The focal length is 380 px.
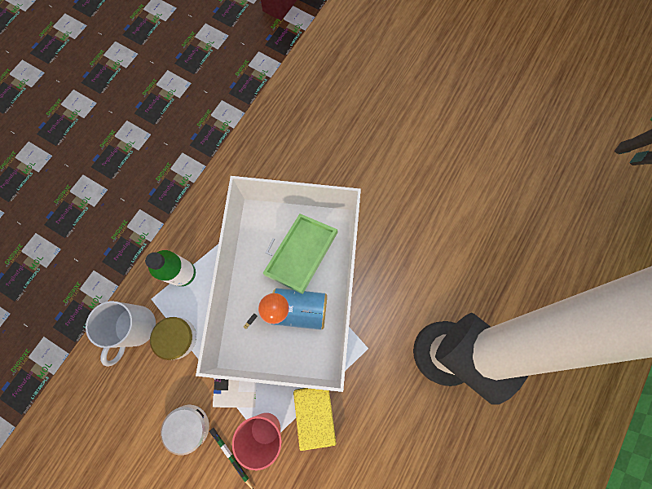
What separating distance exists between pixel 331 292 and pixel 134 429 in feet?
1.572

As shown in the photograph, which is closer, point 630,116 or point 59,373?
point 59,373

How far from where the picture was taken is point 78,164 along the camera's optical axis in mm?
1911

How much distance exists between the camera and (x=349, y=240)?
0.851m

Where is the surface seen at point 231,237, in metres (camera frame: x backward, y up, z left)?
(-0.790, 0.014, 0.196)

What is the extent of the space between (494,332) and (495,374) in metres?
0.062

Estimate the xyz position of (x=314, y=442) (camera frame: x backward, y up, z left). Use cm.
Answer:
(-73.1, -37.8, 2.1)

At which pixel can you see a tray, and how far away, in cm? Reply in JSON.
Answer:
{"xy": [301, 253], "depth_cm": 79.6}

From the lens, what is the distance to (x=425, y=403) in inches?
30.55

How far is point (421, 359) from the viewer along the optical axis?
763 mm

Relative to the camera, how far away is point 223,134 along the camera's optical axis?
1956 millimetres

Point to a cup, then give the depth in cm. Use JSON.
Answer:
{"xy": [257, 442], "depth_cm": 75.1}

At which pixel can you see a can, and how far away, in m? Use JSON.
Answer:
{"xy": [184, 429], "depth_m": 0.728}

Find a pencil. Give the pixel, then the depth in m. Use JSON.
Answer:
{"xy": [231, 457], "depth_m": 0.740}

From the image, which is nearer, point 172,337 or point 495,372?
point 495,372

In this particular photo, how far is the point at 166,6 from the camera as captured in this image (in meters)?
2.140

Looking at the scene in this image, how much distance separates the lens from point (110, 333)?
77.5 cm

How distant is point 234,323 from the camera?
2.646 feet

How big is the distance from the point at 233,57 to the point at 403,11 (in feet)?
4.383

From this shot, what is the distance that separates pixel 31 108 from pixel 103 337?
73.88 inches

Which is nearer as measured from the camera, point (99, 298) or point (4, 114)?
point (99, 298)
